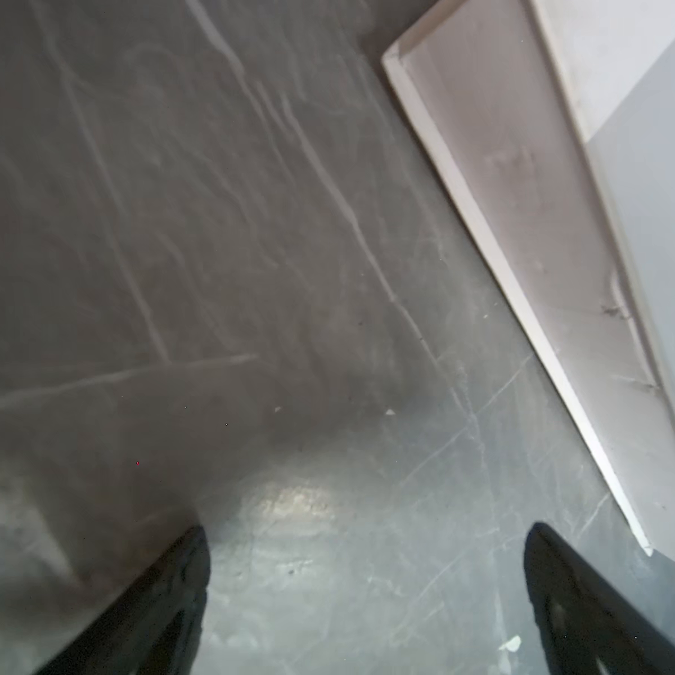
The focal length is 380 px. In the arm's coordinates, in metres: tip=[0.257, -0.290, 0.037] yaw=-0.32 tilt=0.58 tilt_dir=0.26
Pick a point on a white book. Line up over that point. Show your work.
White book: pixel (662, 148)
Spot straight below the gripper: (328, 499)
Offset right in the image ≈ 0.066 m
Offset up in the image ≈ 0.090 m
Image right, in the arm's axes = (cos(yaw), sin(yaw)) = (cos(-0.32), sin(-0.32)) = (0.949, -0.315)
Image up, in the arm's axes = (-sin(yaw), cos(yaw)) = (0.315, 0.949)
Move = offset right × image right + offset up × image up = 0.066 × (0.949, -0.315) + 0.090 × (0.315, 0.949) = (0.091, 0.065) m
Target = tip + move = (0.257, -0.290) + (0.091, 0.065) = (0.348, -0.225) m
Length of the move = √(0.091² + 0.065²) = 0.112 m
Lined up before moving (within 0.02 m)? 0.112 ≥ 0.02, so no
